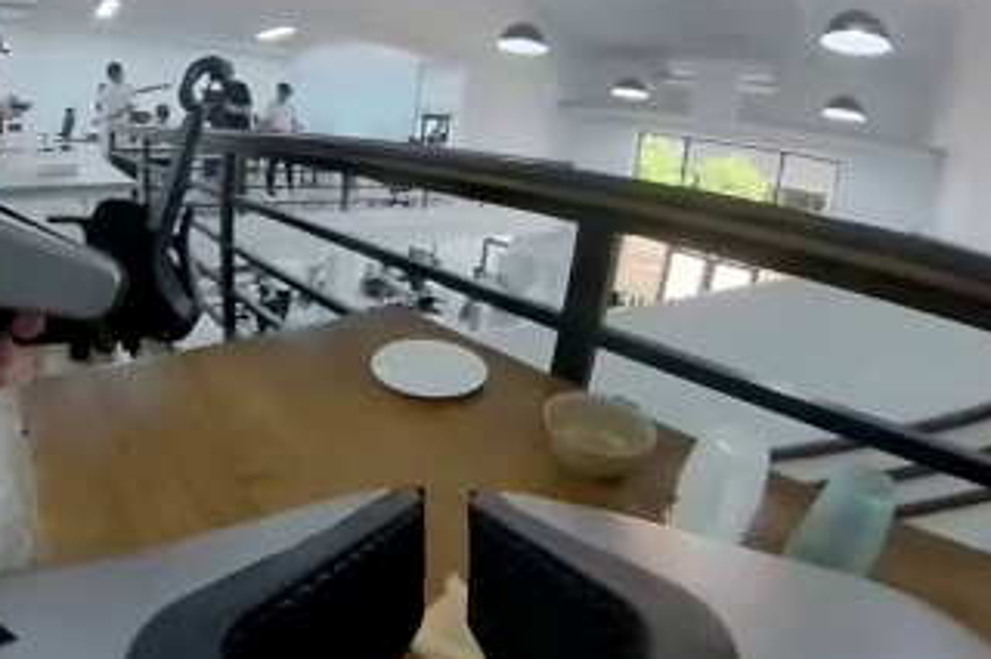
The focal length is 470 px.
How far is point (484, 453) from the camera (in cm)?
46.6
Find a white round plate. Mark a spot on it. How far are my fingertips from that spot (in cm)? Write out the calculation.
Where the fingertips would meet: at (419, 487), depth ~ 10.7 cm
White round plate: at (428, 369), depth ~ 61.9 cm
Ahead = object depth - fingertip depth = 61.9 - 10.7 = 51.2 cm
Right of the fingertips ~ -1.9 cm
Down from the fingertips ~ 8.6 cm
Distance = sqrt(ahead**2 + right**2 + down**2) = sqrt(51.2**2 + (-1.9)**2 + 8.6**2) = 52.0 cm
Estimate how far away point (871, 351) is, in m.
1.359
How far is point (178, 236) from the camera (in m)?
1.311
